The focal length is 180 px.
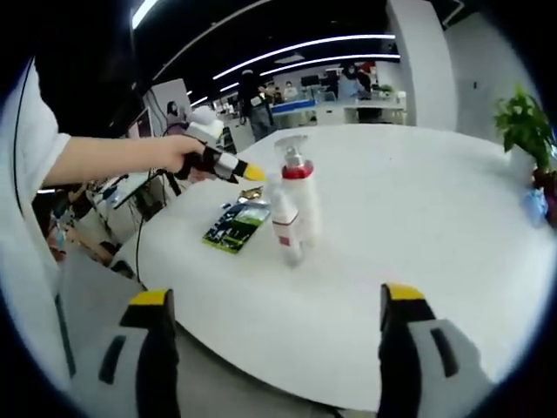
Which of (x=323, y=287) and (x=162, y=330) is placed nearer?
(x=162, y=330)

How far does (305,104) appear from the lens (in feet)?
8.268

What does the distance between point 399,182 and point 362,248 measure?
0.234m

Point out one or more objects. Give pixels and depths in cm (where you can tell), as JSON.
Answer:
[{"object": "plant", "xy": [522, 122]}, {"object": "smaller white bottle", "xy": [283, 230], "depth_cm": 22.6}, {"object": "sachet", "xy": [233, 226], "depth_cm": 37.5}, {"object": "red collar", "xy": [298, 172], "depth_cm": 22.5}]

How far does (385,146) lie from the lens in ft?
1.840

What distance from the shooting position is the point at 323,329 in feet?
0.558

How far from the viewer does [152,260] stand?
1.128ft

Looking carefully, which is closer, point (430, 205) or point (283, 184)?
point (283, 184)

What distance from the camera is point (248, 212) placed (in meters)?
0.409

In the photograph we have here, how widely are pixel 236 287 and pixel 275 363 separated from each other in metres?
0.130

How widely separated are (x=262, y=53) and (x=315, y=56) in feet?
5.561

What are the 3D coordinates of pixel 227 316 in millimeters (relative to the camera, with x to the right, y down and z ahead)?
(-67, 148, 210)

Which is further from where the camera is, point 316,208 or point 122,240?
point 122,240

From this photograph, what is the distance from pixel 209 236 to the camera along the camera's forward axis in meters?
0.369

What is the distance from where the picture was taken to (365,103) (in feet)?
6.985

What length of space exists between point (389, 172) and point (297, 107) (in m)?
2.573

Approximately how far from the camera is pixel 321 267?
0.246m

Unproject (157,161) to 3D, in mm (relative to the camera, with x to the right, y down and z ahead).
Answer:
(-198, -77, 250)
